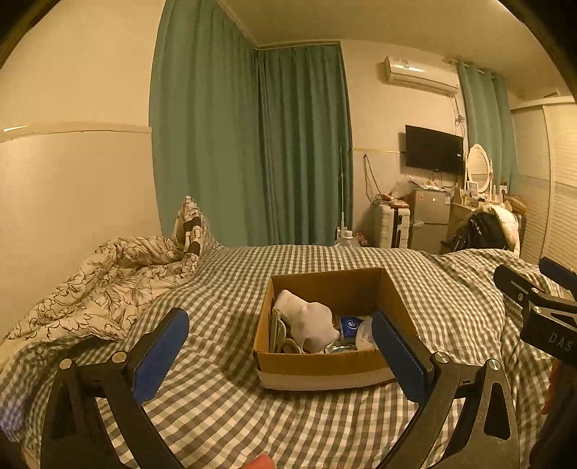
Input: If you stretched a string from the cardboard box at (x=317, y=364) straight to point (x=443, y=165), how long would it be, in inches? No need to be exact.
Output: approx 96 in
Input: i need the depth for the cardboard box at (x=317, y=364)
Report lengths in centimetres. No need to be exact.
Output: It's about 24 cm away.
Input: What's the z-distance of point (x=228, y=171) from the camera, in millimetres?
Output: That's 1466 mm.
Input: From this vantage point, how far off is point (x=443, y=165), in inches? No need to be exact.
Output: About 69 in.
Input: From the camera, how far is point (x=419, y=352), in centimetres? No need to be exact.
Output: About 7 cm from the camera.
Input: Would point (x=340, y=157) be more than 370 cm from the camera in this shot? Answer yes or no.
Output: no
